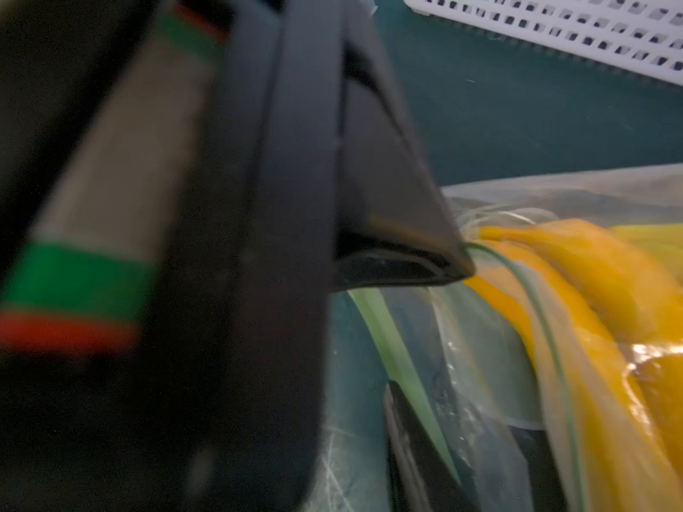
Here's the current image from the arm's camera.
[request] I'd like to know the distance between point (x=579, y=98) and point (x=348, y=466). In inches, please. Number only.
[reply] 11
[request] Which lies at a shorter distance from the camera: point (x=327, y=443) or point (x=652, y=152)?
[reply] point (x=327, y=443)
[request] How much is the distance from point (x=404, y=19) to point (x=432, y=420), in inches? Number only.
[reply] 12
